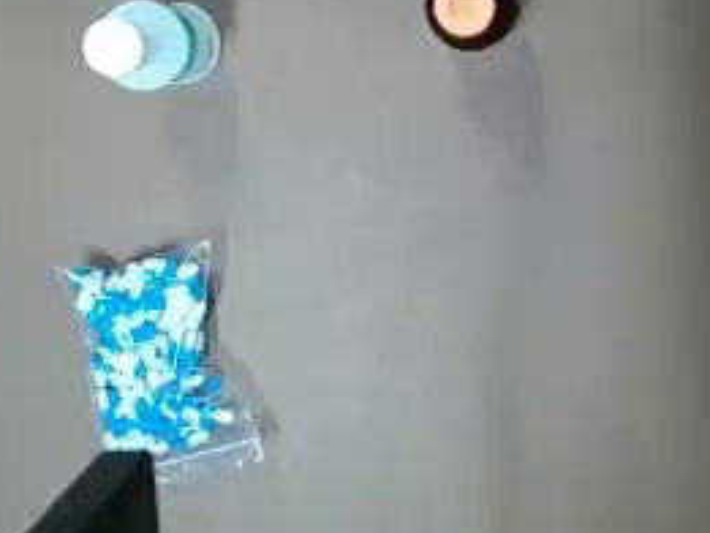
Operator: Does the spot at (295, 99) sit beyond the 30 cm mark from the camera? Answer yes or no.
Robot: yes
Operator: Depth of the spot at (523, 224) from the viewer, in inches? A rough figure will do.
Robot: 24 in
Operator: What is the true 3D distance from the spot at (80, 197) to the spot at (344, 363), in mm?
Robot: 182 mm
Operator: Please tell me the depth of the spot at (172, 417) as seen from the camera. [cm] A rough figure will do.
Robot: 66 cm
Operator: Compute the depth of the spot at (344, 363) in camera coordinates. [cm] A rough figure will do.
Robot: 64 cm
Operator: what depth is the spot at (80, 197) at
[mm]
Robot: 650 mm
